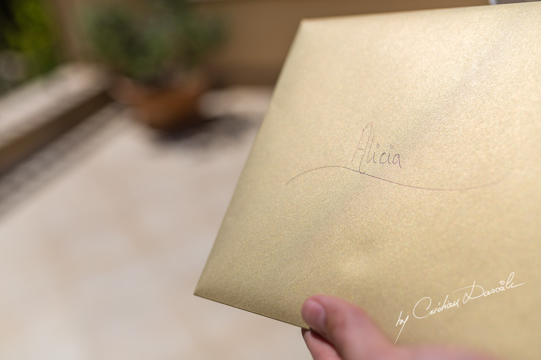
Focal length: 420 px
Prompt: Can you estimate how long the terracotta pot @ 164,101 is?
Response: approximately 0.38 m

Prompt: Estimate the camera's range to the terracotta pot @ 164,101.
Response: approximately 1.79 m

